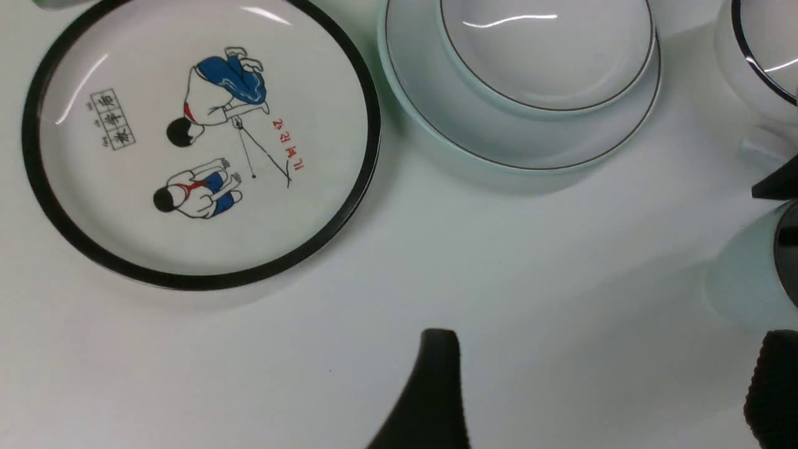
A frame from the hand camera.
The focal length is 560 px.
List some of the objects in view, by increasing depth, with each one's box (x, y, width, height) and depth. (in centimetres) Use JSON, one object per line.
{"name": "white plate with black rim", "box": [22, 0, 358, 290], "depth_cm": 32.1}
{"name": "white bowl", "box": [378, 0, 283, 173], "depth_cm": 34.6}
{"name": "white bowl", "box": [436, 0, 219, 115], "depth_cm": 36.0}
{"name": "white bowl", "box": [716, 0, 82, 125], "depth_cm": 36.6}

